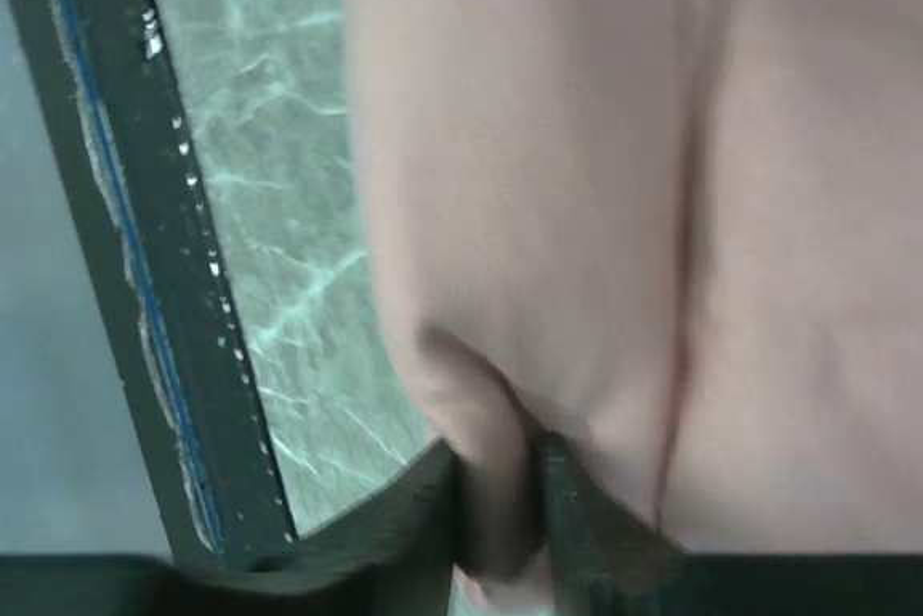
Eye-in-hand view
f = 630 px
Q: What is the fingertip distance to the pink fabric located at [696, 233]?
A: Around 6.7 centimetres.
